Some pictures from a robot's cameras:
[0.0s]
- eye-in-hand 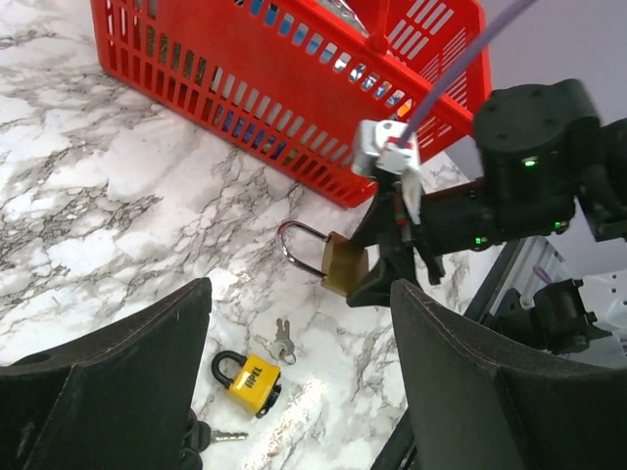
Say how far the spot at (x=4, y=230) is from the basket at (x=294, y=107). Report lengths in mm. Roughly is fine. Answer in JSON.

{"value_mm": 309}

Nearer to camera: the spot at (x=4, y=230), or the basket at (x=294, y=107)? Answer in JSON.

{"value": "spot at (x=4, y=230)"}

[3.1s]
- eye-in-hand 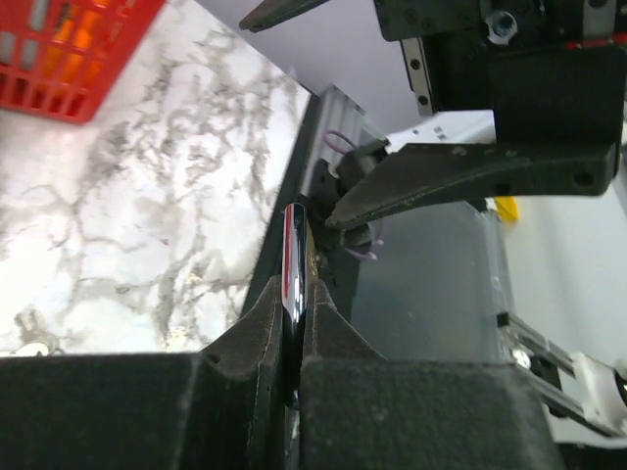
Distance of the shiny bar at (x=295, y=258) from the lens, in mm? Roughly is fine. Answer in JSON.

{"value_mm": 122}

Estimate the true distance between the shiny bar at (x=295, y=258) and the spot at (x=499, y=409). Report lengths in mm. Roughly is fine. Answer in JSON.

{"value_mm": 95}

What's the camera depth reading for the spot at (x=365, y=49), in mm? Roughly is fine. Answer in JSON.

{"value_mm": 683}

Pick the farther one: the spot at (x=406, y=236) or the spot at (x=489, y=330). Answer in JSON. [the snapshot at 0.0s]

{"value": "spot at (x=406, y=236)"}

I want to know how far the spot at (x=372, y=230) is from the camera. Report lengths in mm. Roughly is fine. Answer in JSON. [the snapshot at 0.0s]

{"value_mm": 404}

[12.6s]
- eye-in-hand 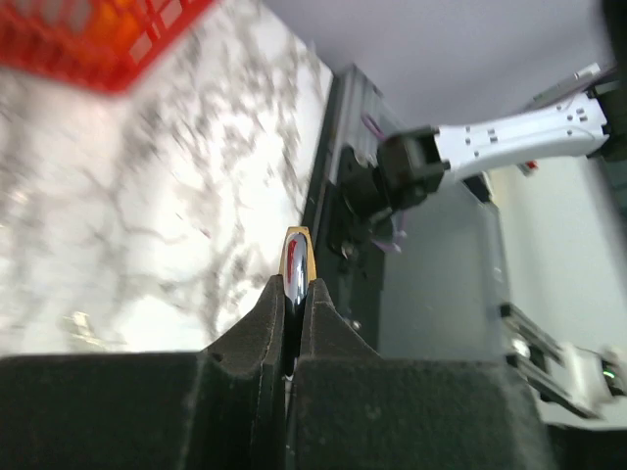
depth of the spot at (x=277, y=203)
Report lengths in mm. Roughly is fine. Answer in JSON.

{"value_mm": 465}

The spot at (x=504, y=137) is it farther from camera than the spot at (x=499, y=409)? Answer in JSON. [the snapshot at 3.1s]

{"value": true}

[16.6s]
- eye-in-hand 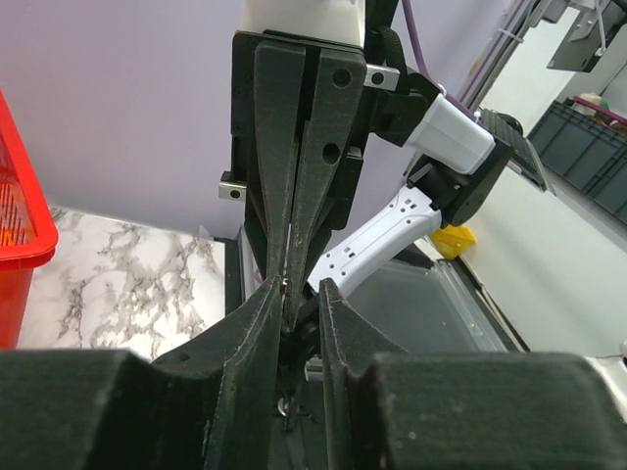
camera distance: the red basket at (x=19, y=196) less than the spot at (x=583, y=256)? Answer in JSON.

{"value": true}

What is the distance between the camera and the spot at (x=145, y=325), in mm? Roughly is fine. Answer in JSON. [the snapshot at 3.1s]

{"value_mm": 369}

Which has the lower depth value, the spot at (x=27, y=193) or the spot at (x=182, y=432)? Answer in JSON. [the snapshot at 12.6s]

{"value": "spot at (x=182, y=432)"}

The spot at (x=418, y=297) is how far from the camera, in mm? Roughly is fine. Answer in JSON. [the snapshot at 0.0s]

{"value_mm": 119}

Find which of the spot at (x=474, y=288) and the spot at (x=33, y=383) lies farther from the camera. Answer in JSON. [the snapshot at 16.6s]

{"value": "spot at (x=474, y=288)"}

